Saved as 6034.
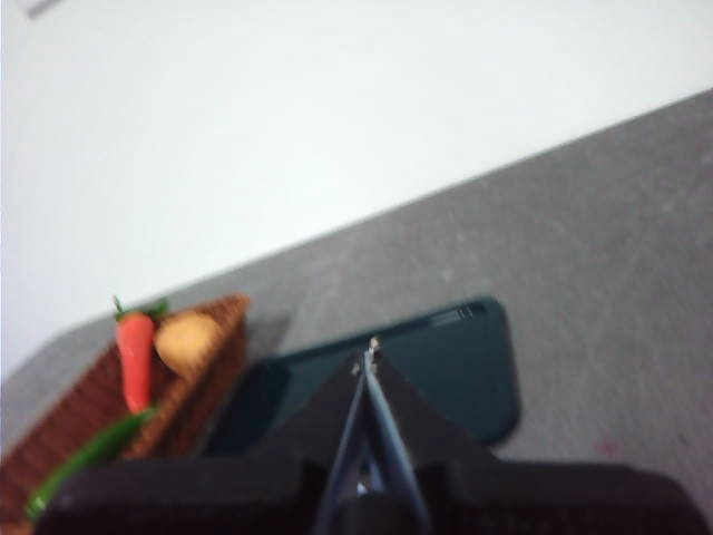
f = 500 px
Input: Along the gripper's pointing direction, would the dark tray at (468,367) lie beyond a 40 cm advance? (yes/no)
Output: no
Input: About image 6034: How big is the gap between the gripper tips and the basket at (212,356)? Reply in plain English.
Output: The distance from the fingertips to the basket at (212,356) is 37.5 cm.
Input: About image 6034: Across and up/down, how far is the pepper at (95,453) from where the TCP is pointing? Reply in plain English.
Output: The planar move that aligns the end effector with the pepper at (95,453) is 24.0 cm to the left and 24.5 cm down.
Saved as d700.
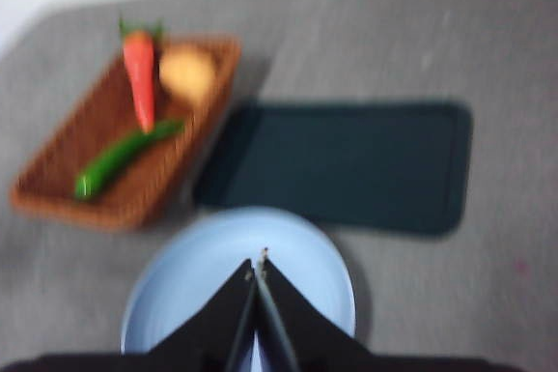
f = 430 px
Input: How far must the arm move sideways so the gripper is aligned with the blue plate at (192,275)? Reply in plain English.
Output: The left/right gap between the gripper fingers and the blue plate at (192,275) measures 6.3 cm to the left.
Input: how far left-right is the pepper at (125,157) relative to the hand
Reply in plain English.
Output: For the fingers to line up with the pepper at (125,157), the hand should shift 15.6 cm to the left.
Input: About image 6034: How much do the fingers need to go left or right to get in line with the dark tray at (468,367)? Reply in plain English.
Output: Relative to the jaws, the side-to-side position of the dark tray at (468,367) is 7.8 cm to the right.
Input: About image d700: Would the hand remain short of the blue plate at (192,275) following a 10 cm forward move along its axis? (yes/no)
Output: yes
